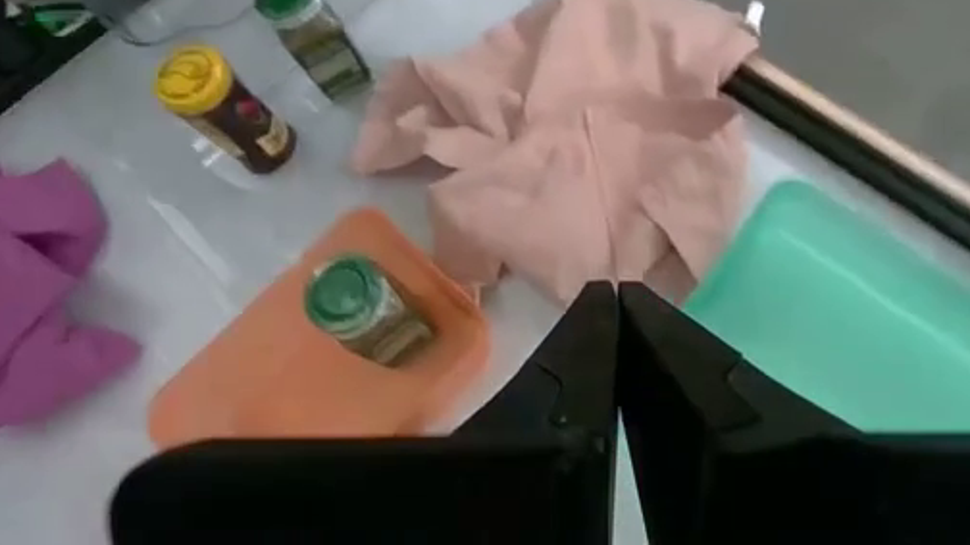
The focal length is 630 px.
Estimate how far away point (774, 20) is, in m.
1.548
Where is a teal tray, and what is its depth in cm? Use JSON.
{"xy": [861, 322], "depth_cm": 40.6}
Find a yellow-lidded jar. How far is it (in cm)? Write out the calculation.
Position in the image: (201, 93)
Edges: (169, 57), (278, 166)
Apparent size = √((278 − 169)² + (166 − 57)²) = 154 px
True size ≈ 11.0 cm
Depth = focal length × true size ÷ apparent size = 630 × 11.0 ÷ 154 = 45.0 cm
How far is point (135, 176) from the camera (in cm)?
52.0
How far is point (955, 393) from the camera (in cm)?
38.4
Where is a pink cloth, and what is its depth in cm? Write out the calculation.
Position in the image: (578, 122)
Edges: (370, 102), (746, 165)
Apparent size = √((746 − 370)² + (165 − 102)²) = 381 px
True size ≈ 29.5 cm
Depth = focal length × true size ÷ apparent size = 630 × 29.5 ÷ 381 = 48.8 cm
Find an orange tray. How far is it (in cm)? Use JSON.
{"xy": [274, 382], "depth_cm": 43.2}
